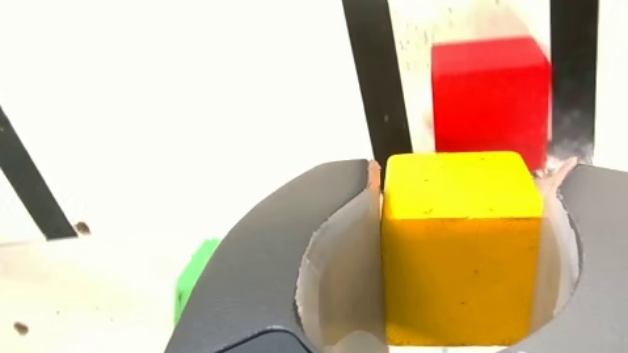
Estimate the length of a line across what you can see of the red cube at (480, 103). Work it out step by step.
Actual size ≈ 4.0 cm
Opposite edges: (433, 103), (549, 103)
Size in the image = 549 - 433 = 116 px
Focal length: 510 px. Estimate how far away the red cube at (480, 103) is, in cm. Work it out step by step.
Depth = focal length · actual size / size in the image = 510 · 4.0 / 116 = 17.6 cm
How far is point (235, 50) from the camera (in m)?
0.215
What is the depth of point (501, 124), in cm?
18.0
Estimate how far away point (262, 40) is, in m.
0.212
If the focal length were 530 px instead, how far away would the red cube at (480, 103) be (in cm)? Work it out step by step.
Depth = focal length · actual size / size in the image = 530 · 4.0 / 116 = 18.3 cm
